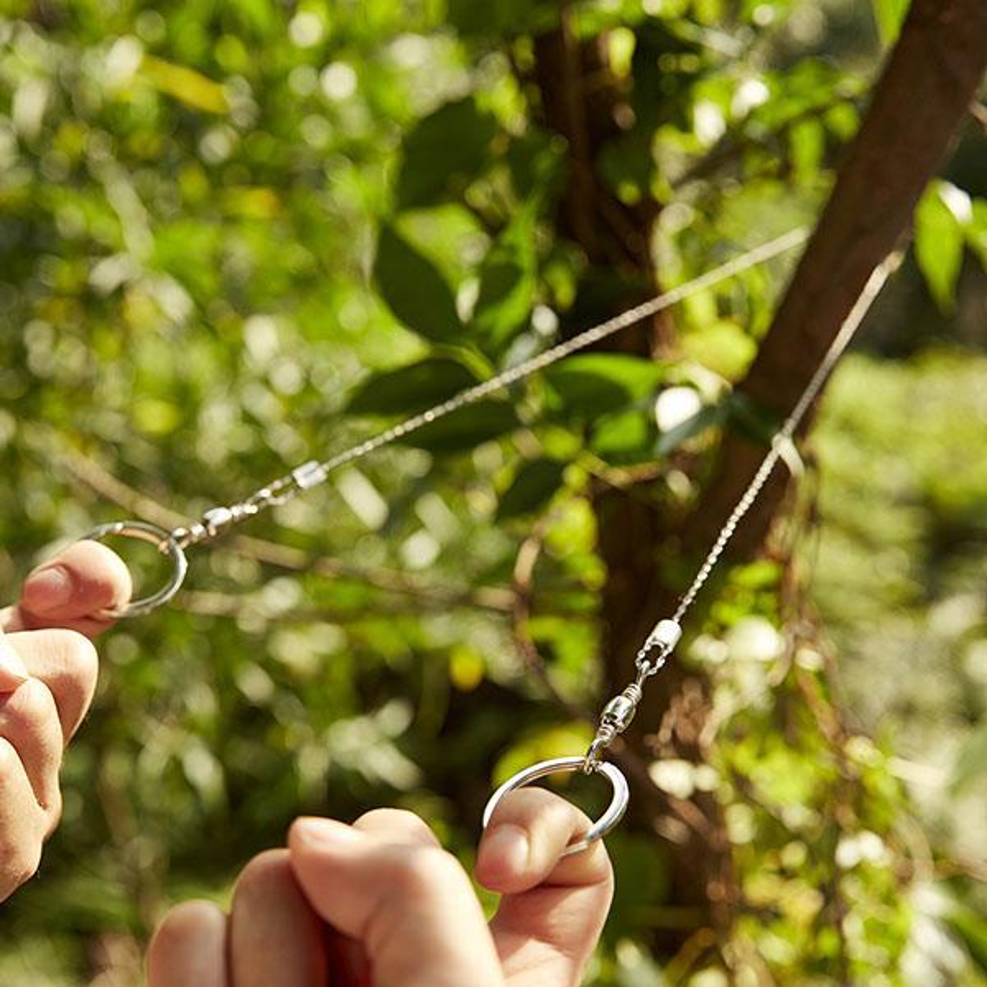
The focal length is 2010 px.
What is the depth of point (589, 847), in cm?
40.6
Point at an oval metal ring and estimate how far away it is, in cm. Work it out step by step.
Position in the image: (571, 767)
Edge pixels: (502, 785), (629, 801)
Span in pixels = √((629 - 502)² + (801 - 785)²) = 128 px
Real span ≈ 2.7 cm
Depth = focal length × real span / span in pixels = 2010 × 2.7 / 128 = 42.4 cm
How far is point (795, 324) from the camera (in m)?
0.630
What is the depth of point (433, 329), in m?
0.635
